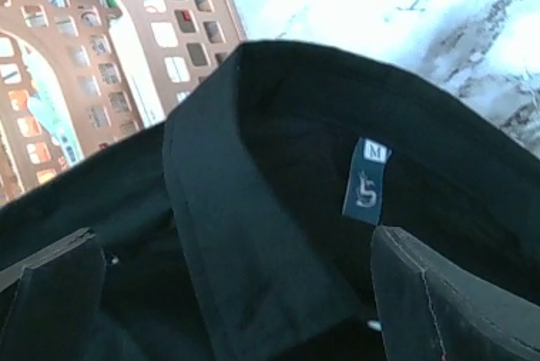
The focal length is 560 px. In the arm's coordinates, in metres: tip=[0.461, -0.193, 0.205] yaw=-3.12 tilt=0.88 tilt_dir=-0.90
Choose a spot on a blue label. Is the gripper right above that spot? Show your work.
Blue label: pixel (362, 194)
Spot straight below the gripper: (406, 161)
Gap right in the picture ≈ -0.011 m
Gap up in the picture ≈ -0.013 m
Picture right, in the arm's axes = (cos(yaw), sin(yaw)) = (cos(-3.12), sin(-3.12)) = (-1.000, -0.022)
Picture up, in the arm's axes = (-sin(yaw), cos(yaw)) = (0.022, -1.000)
Move = gap right · picture right + gap up · picture up = -0.011 · (-1.000, -0.022) + (-0.013) · (0.022, -1.000) = (0.011, 0.013) m
New position = tip + move = (0.461, -0.193) + (0.011, 0.013) = (0.472, -0.180) m
Length of the move = √(0.011² + 0.013²) = 0.017 m
Lined up (within 0.02 m)? 0.017 < 0.02, so yes
